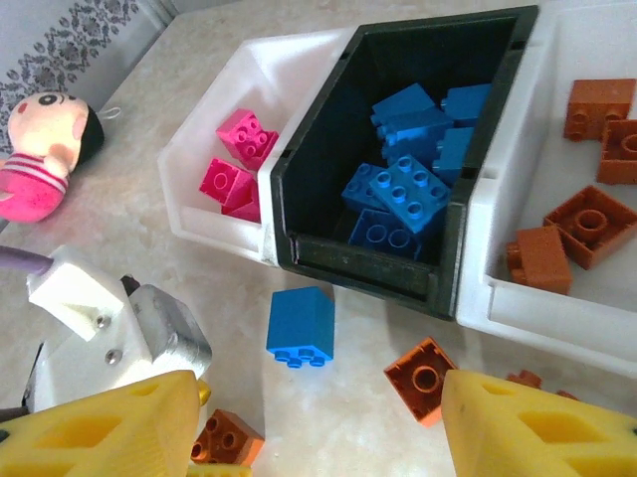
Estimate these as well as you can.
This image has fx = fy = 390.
Numbering the items starting from the image's right edge, which gets number 1, the orange-brown brick at (535,257) or the blue brick at (302,312)? Answer: The orange-brown brick.
After a horizontal flip of the picture, which one should I tell a viewer is the leftmost, the blue brick at (302,312) or the orange-brown lego at (416,375)? Answer: The orange-brown lego.
If a banner gradually covered the image from the bottom up, which of the orange-brown brick at (535,257) or the orange-brown lego at (416,375) would be hidden first? Answer: The orange-brown lego.
If the orange-brown lego at (416,375) and the orange-brown brick at (535,257) were both pushed leftward across the camera's view, which of the orange-brown brick at (535,257) or the orange-brown lego at (416,375) would be in the lead? Answer: The orange-brown lego.
